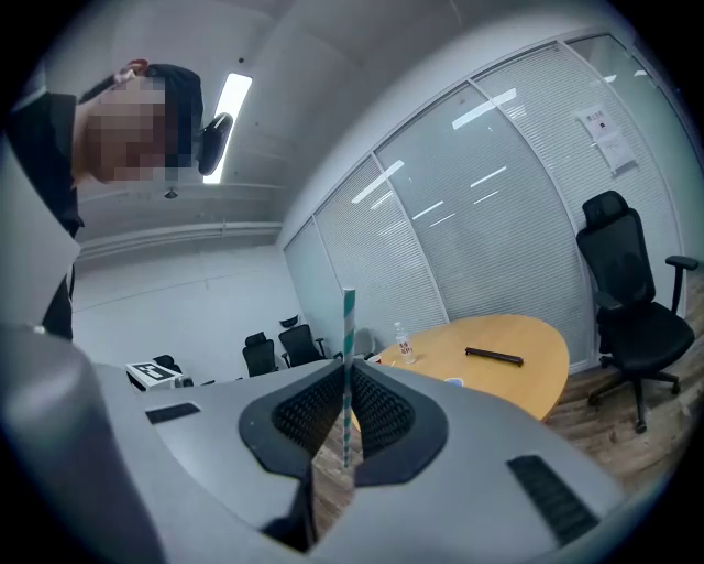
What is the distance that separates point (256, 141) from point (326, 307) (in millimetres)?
2662

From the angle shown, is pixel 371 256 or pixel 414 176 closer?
pixel 414 176

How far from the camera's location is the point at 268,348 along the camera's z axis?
7.077 feet

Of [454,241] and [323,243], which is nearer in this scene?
[454,241]

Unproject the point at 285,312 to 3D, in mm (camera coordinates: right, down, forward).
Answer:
(-1159, 612, 2717)

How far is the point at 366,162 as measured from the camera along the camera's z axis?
1.467 metres

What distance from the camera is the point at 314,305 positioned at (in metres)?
2.516

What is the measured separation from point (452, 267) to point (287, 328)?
2.598m

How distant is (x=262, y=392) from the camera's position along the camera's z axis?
6.1 centimetres

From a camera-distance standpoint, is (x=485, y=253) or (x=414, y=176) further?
(x=414, y=176)

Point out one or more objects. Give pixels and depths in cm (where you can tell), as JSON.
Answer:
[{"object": "black office chair", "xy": [631, 296]}, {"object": "teal-striped straw", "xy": [348, 362], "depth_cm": 10.1}]

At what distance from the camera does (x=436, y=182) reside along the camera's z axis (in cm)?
110.5

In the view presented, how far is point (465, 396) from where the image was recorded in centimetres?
6.0

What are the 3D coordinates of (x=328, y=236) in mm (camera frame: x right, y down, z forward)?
(-300, -508, 2021)

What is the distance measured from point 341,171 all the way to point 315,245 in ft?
3.317

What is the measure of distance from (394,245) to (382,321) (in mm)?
800

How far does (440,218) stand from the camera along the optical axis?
1.151 metres

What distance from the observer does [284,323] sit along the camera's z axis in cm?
264.0
